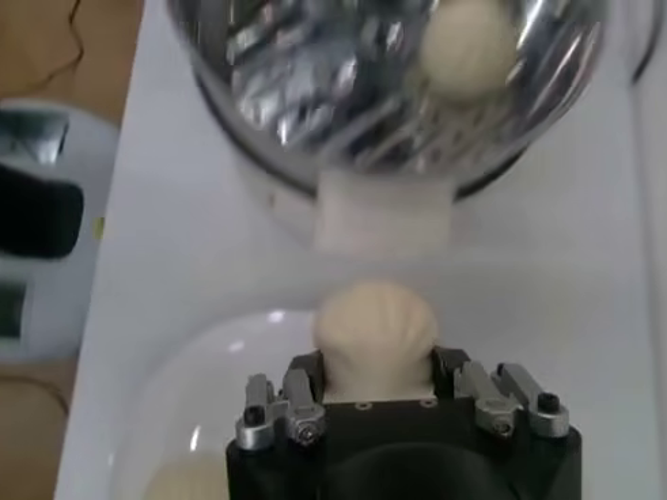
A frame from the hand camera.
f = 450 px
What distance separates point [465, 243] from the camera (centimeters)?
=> 49.4 centimeters
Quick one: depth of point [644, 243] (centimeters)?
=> 50.8 centimeters
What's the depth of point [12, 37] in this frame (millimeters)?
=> 1266 millimeters
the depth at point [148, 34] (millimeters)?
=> 521 millimeters
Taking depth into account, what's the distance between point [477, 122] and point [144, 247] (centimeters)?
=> 34.2 centimeters
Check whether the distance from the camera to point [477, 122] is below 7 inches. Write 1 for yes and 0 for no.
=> 0
